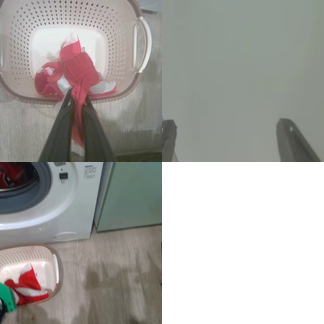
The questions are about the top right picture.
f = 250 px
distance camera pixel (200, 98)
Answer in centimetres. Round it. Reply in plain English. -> Its depth is about 36 cm.
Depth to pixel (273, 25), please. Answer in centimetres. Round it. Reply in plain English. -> Around 32 cm.
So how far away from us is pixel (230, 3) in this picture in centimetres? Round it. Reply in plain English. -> It's roughly 30 cm from the lens.
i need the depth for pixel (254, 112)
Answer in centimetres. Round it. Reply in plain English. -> About 38 cm from the camera.
